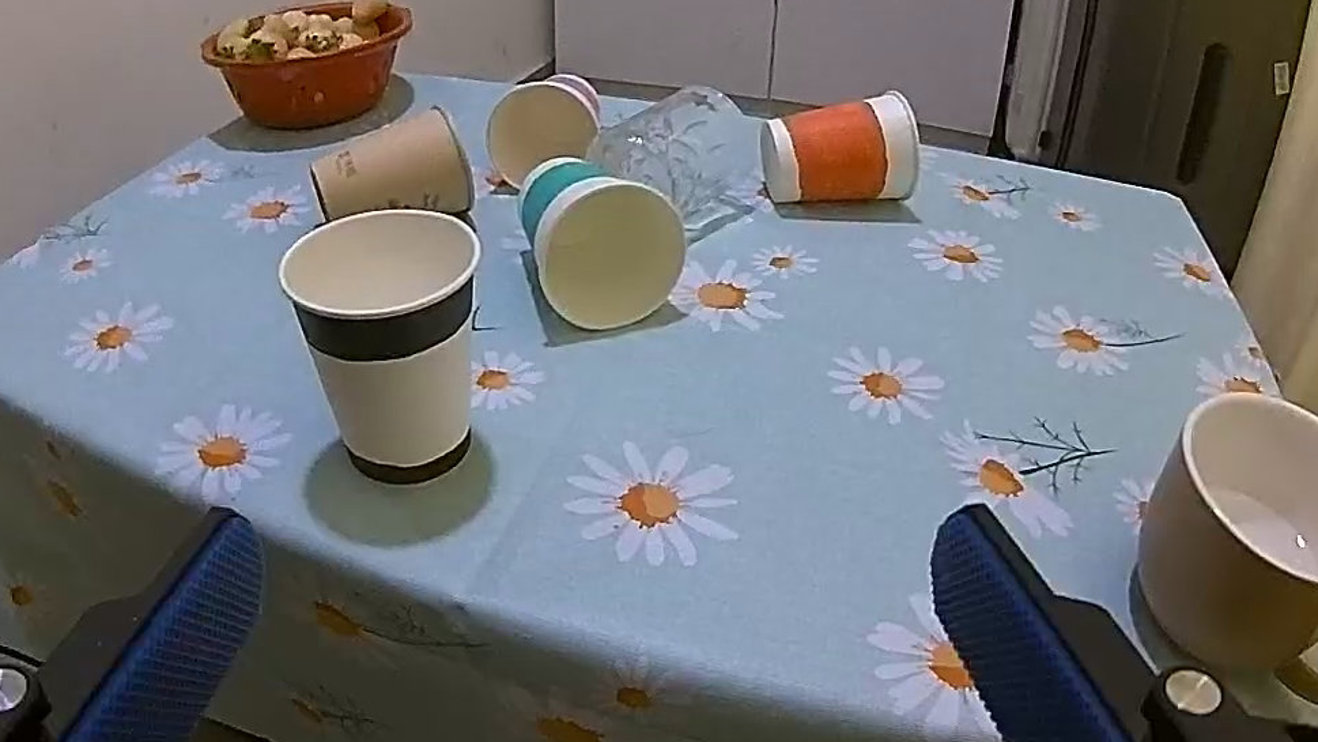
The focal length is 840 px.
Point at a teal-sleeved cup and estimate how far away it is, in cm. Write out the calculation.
Position in the image: (604, 240)
Edge pixels: (535, 259), (678, 215)
Span in the image = √((678 - 535)² + (259 - 215)²) = 150 px
Actual span ≈ 7.3 cm
Distance from the camera = focal length · actual span / span in the image = 840 · 7.3 / 150 = 40.9 cm
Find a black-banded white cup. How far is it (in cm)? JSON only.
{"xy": [385, 394], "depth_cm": 29.6}
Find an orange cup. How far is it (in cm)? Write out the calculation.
Position in the image: (854, 147)
Edge pixels: (836, 104), (844, 202)
Span in the image = √((844 - 836)² + (202 - 104)²) = 98 px
Actual span ≈ 6.3 cm
Distance from the camera = focal length · actual span / span in the image = 840 · 6.3 / 98 = 54.0 cm
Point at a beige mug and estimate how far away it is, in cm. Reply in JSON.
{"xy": [1269, 523], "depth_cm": 25.2}
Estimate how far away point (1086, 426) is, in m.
0.344
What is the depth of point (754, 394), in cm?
37.4
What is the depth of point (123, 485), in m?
0.334
